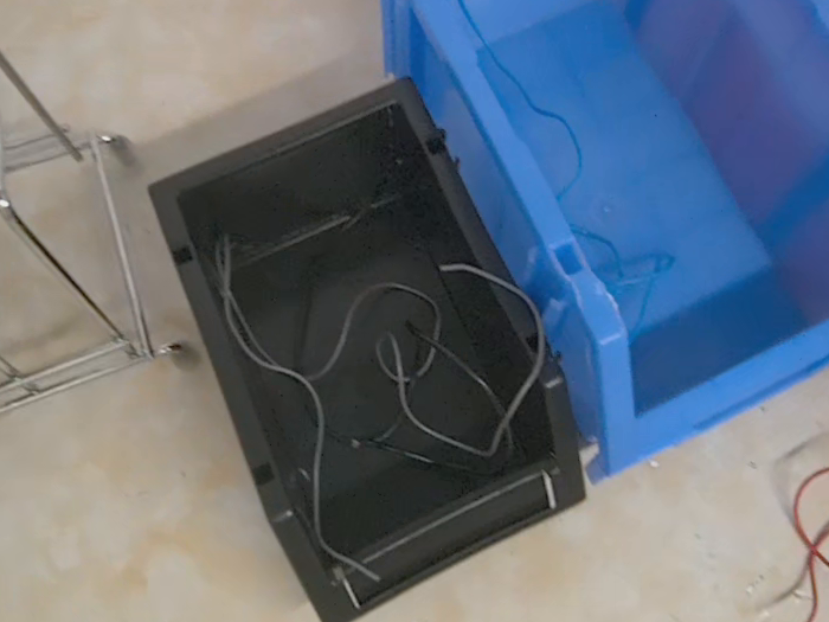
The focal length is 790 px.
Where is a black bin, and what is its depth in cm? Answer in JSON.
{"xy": [332, 210], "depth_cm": 39.0}
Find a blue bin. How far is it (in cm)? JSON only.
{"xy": [711, 175], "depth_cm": 40.1}
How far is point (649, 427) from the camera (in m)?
0.313
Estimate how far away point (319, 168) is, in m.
0.356
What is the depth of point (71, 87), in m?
0.422
